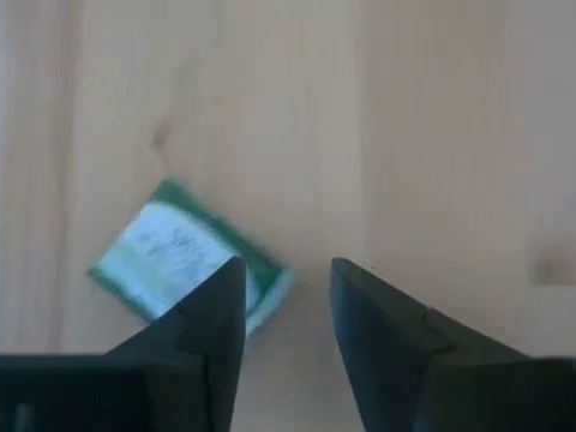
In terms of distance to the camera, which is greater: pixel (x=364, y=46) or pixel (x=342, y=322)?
pixel (x=364, y=46)
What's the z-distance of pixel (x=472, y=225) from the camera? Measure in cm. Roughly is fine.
12 cm
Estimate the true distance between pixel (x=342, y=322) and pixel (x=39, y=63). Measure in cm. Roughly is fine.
13 cm
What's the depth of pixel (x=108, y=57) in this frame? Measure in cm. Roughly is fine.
13 cm
